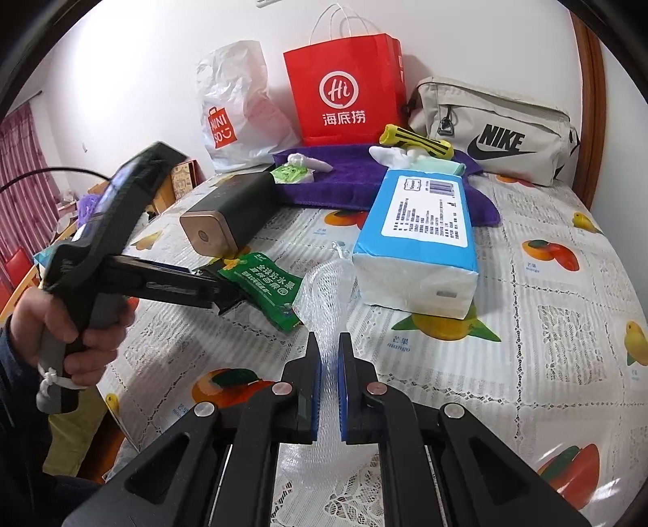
I'd like the distance from the camera to the spot at pixel x=310, y=266. -> 25.1 centimeters
Quick one: depth of the spot at pixel x=272, y=108? -> 47.0 centimeters
Given the spot at pixel x=399, y=182 and the spot at pixel x=174, y=341, return the one closer to the camera. -> The spot at pixel x=174, y=341
how far away is the spot at pixel x=162, y=100 from the camera in this shot -> 64.3 centimeters
So how far away from us is the spot at pixel x=120, y=271 in this picture? -> 11.1 centimeters
is the spot at pixel x=390, y=285 closer than 30 centimeters to the camera -> Yes
Not the pixel distance, the real one: how far is the spot at pixel x=310, y=266 from the spot at pixel x=162, y=100? -> 103.0 centimeters
